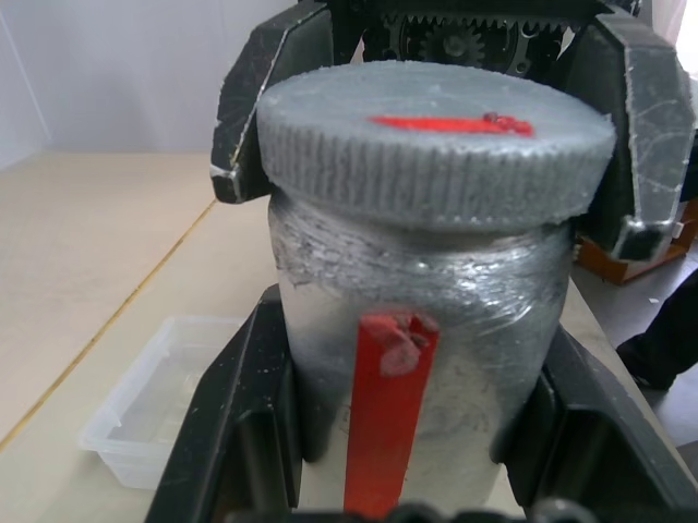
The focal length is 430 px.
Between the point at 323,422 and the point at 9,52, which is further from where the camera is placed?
the point at 9,52

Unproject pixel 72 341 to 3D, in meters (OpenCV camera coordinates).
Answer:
(-0.220, 0.062, 0.335)

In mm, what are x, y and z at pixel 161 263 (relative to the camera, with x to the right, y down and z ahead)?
(-190, 0, 431)

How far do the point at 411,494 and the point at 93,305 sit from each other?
0.39 metres

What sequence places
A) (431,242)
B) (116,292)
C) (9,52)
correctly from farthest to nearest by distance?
(9,52) > (116,292) > (431,242)

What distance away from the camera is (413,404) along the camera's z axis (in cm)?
5.9

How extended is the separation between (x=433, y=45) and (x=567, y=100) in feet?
0.16

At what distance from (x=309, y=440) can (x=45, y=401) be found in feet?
0.97

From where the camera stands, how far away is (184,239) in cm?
47.2

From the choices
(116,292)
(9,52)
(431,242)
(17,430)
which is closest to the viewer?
(431,242)

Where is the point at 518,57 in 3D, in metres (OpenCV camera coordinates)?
(0.038, -0.047, 0.096)

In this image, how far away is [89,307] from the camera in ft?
1.22

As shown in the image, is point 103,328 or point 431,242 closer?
point 431,242

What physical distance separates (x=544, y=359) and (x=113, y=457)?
0.772 feet

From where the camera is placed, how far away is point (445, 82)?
6.8 centimetres

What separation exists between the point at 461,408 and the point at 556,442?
0.052ft

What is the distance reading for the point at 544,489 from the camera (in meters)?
0.07

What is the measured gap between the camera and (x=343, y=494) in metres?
0.07

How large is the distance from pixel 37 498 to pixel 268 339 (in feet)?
0.81

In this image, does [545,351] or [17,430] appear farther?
[17,430]

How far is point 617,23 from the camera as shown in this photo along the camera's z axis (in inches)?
2.95

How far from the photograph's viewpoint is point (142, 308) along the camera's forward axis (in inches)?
14.46

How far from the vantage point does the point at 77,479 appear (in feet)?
0.76
